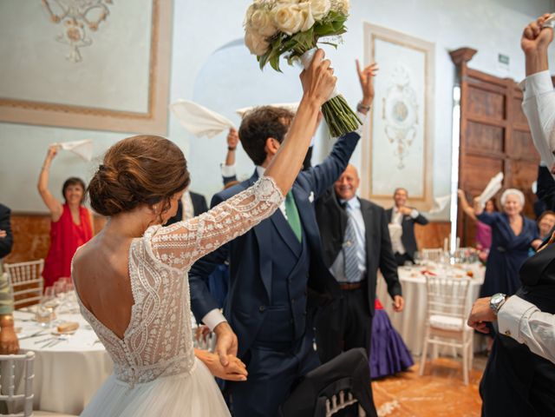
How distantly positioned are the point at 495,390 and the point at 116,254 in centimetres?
119

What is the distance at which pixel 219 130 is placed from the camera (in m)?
4.11

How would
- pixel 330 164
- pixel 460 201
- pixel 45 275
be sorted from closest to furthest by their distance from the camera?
1. pixel 330 164
2. pixel 45 275
3. pixel 460 201

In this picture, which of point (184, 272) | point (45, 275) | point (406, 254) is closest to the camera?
point (184, 272)

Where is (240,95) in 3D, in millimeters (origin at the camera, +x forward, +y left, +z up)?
(6637, 549, 1674)

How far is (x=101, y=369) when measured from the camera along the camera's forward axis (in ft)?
7.49

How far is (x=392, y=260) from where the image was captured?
10.7 feet

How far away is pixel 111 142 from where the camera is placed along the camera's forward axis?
5172mm

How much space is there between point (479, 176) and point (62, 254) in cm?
721

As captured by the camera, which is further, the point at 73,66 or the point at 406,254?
the point at 406,254

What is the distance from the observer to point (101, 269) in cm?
111

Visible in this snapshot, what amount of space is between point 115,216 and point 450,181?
801 cm

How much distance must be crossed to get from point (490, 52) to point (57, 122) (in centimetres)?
790

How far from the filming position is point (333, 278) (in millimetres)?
1839

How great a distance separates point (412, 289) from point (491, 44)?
636 cm

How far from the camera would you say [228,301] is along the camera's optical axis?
5.70 ft

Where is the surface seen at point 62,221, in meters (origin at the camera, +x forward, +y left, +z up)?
(4.39, 2.13, -0.13)

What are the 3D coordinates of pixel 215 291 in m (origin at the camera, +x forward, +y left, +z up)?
(2.81, 0.39, -0.52)

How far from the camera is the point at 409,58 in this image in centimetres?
776

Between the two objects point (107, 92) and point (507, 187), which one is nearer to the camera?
point (107, 92)

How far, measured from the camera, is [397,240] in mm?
5848

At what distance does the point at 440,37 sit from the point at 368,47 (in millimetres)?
1838

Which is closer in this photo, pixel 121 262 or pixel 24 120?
pixel 121 262
